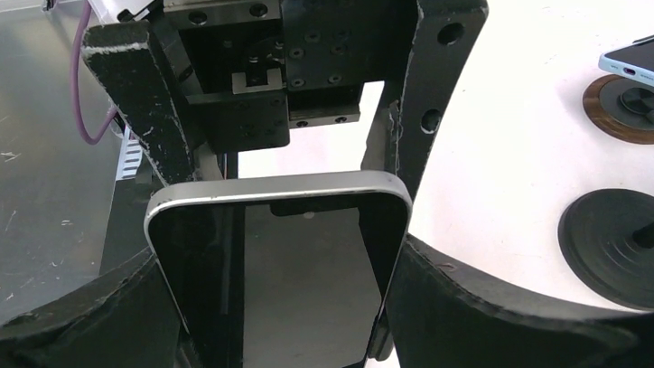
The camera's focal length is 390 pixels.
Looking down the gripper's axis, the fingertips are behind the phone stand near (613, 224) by 115 millimeters.
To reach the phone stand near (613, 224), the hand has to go right.
